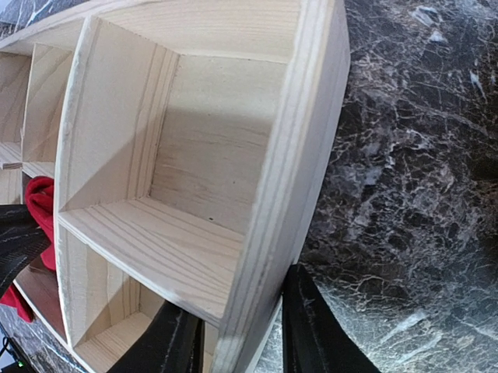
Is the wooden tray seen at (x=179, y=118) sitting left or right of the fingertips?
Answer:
left
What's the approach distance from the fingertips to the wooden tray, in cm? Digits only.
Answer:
5.8
